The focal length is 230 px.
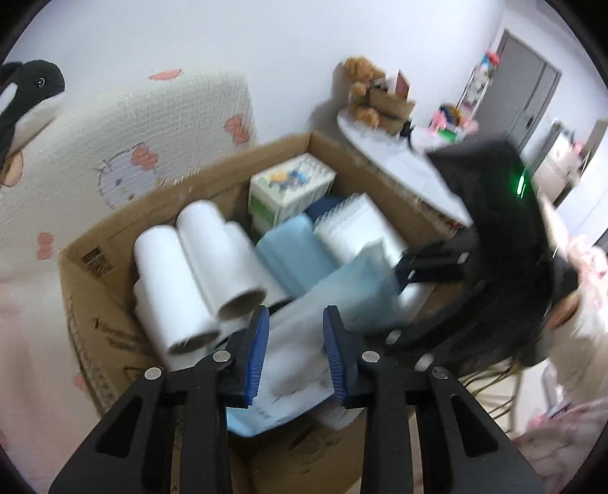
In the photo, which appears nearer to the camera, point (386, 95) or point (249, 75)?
point (249, 75)

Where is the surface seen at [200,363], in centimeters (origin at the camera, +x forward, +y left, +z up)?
(7.6, 3.7, -4.2)

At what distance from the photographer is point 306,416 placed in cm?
18.7

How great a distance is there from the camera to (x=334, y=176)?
254mm

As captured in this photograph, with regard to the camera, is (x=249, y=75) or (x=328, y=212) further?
(x=249, y=75)

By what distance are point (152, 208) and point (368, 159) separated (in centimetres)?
49.5

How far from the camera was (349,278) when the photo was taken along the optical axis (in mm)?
153

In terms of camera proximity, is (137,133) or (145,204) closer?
(145,204)

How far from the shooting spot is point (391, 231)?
23.6cm

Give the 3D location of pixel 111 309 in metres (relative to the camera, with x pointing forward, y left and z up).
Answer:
(0.158, 0.171, -0.052)

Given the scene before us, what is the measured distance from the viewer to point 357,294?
147 mm

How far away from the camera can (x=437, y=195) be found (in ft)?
1.60

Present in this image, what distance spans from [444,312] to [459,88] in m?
2.62

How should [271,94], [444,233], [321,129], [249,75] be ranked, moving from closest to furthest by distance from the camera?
[444,233], [249,75], [271,94], [321,129]

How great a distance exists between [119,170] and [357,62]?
70.1 cm

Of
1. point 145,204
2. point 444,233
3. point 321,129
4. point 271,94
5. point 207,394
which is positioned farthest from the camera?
point 321,129

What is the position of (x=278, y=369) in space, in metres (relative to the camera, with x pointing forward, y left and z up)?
(0.144, 0.014, -0.079)

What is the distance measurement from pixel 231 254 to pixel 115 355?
124mm

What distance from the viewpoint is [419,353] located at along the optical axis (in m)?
0.10

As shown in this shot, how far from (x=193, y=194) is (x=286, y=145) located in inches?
4.61

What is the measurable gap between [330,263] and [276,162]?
0.13m

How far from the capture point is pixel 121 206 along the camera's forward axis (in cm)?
29.5

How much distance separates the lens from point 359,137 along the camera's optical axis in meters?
0.57
